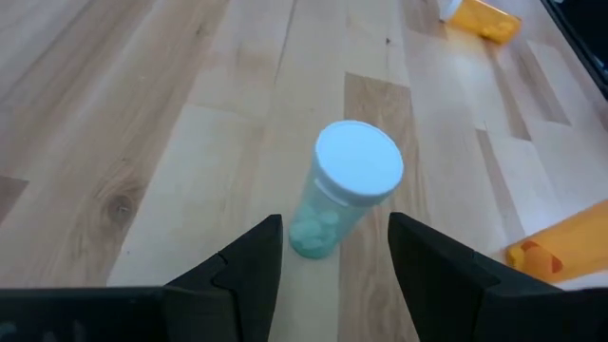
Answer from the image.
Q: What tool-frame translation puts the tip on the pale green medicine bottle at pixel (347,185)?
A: right: 0.0 centimetres / up: 2.5 centimetres / back: 2.2 centimetres
